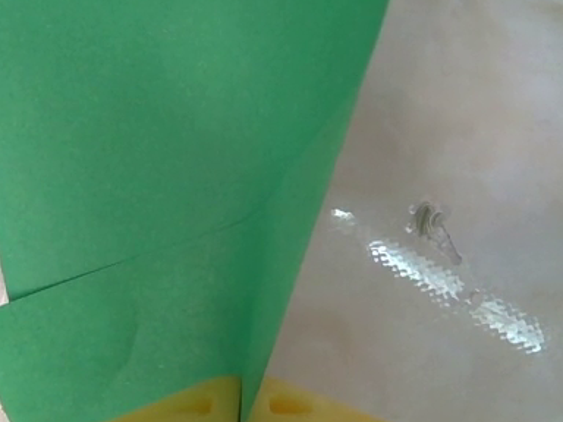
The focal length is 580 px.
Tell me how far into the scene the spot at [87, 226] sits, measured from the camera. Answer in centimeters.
9.7 cm

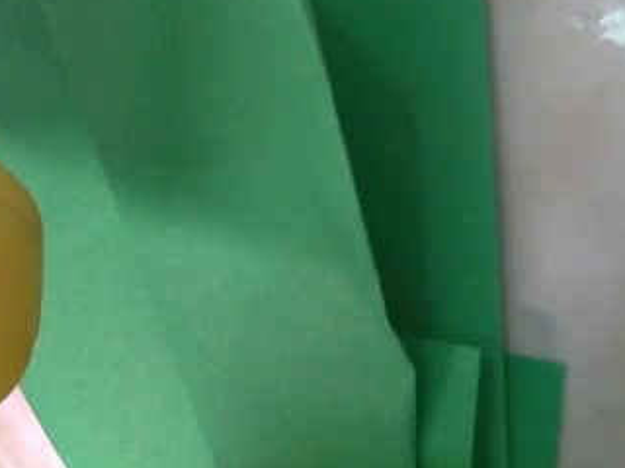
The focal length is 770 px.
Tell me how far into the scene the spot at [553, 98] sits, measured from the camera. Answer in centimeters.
6.3 cm

